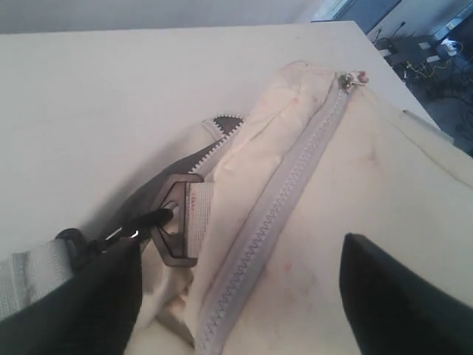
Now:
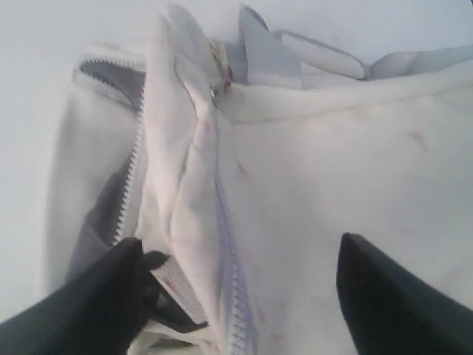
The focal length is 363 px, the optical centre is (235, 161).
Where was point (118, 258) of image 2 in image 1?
on the gripper
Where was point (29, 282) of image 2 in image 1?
out of view
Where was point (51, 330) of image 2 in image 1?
on the gripper
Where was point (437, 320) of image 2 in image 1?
on the gripper
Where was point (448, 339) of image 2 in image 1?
on the gripper
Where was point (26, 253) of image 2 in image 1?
out of view
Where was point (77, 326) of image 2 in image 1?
on the gripper
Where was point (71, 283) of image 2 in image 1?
on the gripper
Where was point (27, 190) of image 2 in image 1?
out of view
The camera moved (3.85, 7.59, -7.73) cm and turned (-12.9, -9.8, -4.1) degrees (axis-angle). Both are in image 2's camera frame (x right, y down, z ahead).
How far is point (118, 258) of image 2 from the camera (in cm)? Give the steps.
Match in image 1: it moves with the camera, so can't triangulate
Depth ≈ 9.7 cm
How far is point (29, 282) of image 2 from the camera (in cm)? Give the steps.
Match in image 1: out of view, so can't triangulate
Depth ≈ 26.4 cm
